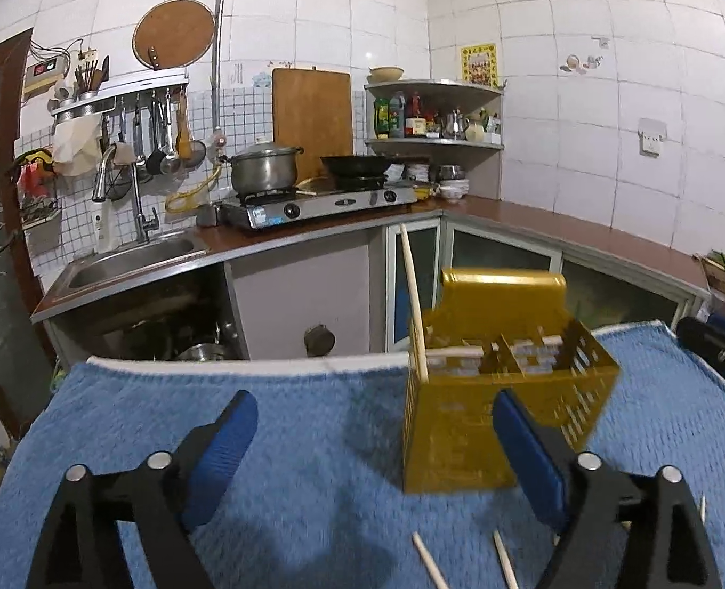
<question>Checking: how far is the gas stove at x=320, y=202 from my camera right now?</question>
<answer>Measured from the camera, the gas stove at x=320, y=202 is 108.3 cm away.</answer>
<question>How distant is pixel x=116, y=185 from the blue towel at x=293, y=436?</question>
<answer>A string stretched from the blue towel at x=293, y=436 to pixel x=116, y=185 would measure 127.4 cm.</answer>
<question>Where along the depth axis is the blue towel at x=293, y=436, counting from the camera?</question>
<answer>The range from the camera to the blue towel at x=293, y=436 is 29.6 cm.</answer>
<question>Please verify whether the lens is less than 40 cm from pixel x=116, y=185. Return a boolean.</question>
<answer>False</answer>
